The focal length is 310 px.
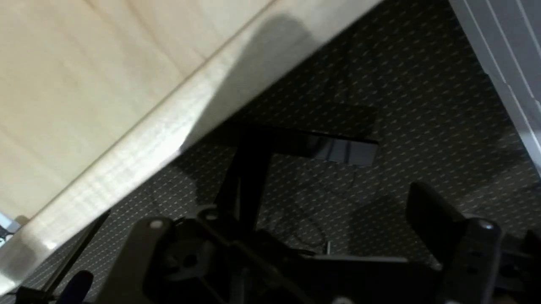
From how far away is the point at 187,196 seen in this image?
1063 millimetres

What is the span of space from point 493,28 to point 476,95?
0.378 meters

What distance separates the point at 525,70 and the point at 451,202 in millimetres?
605

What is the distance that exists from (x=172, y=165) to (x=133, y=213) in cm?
28.4

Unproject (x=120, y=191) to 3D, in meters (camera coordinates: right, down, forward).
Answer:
(-0.080, 0.020, 0.164)

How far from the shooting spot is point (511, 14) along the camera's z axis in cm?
39.3

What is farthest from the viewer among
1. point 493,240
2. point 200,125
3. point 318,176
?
point 318,176

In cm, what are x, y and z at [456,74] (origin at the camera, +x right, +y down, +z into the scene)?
(46.6, -19.9, 77.9)

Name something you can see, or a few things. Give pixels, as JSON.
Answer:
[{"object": "shelf", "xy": [84, 84]}]

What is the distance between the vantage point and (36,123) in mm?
160

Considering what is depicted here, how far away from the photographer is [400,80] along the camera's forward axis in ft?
2.629

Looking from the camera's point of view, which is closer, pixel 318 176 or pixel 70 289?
pixel 70 289

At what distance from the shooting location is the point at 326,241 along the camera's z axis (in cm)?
109.4

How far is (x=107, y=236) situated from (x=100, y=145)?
4.006 ft

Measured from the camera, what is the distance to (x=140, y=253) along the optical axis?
0.092 meters

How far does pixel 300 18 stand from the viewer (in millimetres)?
113

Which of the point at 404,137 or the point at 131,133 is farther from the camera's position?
the point at 404,137

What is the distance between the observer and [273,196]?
3.405 ft
